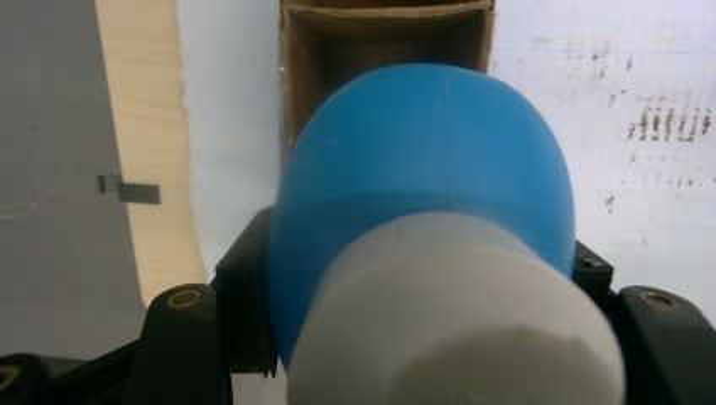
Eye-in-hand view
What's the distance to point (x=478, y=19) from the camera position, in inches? Its depth is about 6.9 inches.
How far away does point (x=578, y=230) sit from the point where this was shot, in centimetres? Roughly 36.6 centimetres.
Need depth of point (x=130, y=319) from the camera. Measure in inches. It's about 43.0 inches away.
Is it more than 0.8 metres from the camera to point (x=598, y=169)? nope
